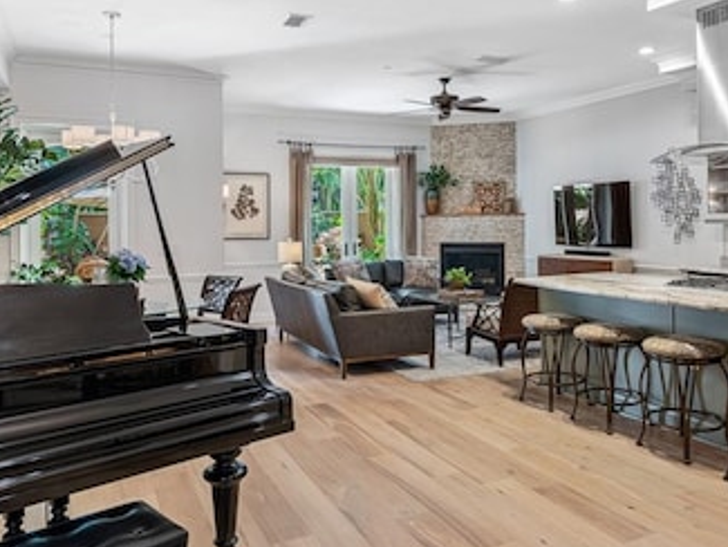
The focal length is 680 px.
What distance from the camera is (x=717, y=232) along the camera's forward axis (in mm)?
6762

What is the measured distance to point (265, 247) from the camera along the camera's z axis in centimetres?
970

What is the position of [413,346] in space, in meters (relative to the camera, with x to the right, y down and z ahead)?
(0.47, 0.65, 6.29)

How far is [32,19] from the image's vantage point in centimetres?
548

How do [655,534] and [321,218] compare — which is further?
[321,218]

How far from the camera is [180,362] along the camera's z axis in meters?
2.38

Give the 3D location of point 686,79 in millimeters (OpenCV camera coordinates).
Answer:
(3455, -2073, 6864)

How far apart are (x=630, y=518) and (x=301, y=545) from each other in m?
1.49

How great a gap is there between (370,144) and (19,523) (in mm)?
8140

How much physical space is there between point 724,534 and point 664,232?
17.0 ft

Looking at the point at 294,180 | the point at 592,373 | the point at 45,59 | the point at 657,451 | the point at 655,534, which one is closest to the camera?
the point at 655,534

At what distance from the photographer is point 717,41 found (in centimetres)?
429

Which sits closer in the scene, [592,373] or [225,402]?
[225,402]

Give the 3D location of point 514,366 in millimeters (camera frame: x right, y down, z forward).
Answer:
(1414, 853, 6334)

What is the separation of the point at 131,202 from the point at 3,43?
1930 millimetres

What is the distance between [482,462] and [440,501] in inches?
22.7

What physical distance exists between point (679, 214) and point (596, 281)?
311 cm

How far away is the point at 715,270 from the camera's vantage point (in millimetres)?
6718

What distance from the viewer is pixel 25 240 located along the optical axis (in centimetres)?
731

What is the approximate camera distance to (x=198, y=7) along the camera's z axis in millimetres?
5118

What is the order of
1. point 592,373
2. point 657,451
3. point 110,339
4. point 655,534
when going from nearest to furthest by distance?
point 110,339 < point 655,534 < point 657,451 < point 592,373

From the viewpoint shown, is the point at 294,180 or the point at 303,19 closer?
the point at 303,19

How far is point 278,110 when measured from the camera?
9.60m
